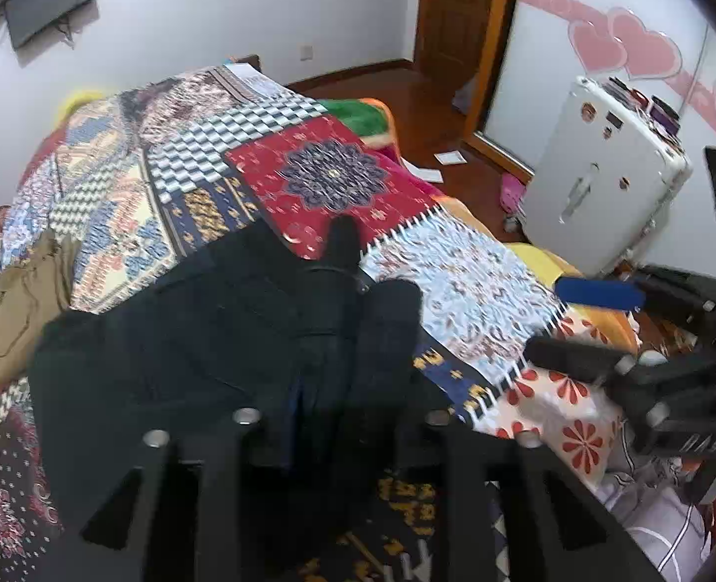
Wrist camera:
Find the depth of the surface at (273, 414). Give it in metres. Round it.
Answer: approx. 0.08 metres
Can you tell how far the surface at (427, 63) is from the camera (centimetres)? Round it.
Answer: approx. 166 centimetres
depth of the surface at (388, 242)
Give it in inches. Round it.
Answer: approx. 11 inches
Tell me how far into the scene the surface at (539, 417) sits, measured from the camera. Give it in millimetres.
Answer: approx. 159 millimetres
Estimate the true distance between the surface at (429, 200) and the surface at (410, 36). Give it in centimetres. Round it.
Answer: approx. 216 centimetres
